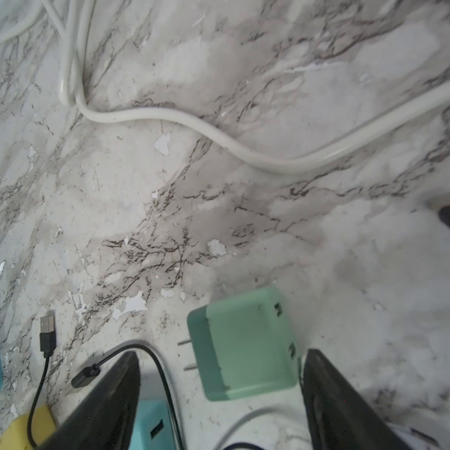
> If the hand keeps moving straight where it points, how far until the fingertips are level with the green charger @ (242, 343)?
Roughly 1.3 centimeters.
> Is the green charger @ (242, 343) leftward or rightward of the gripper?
Going by the photo, right.
